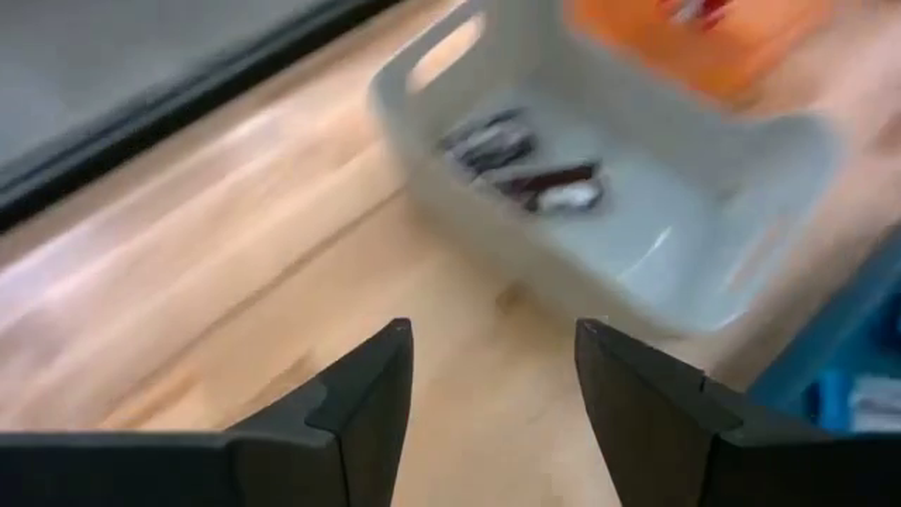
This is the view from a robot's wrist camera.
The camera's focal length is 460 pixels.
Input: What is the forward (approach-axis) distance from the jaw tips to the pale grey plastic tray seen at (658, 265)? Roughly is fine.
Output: 0.15 m
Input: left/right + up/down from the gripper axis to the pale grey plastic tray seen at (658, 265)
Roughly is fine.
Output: 0.11 m right, 0.04 m down
